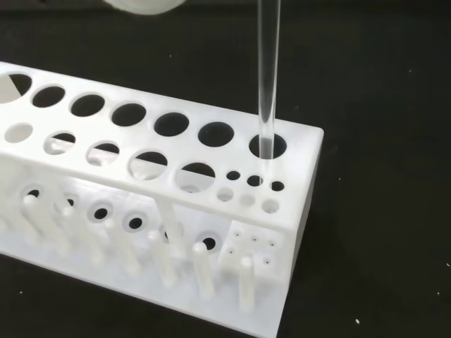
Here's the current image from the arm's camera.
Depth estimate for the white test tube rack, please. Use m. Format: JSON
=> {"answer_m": 0.233}
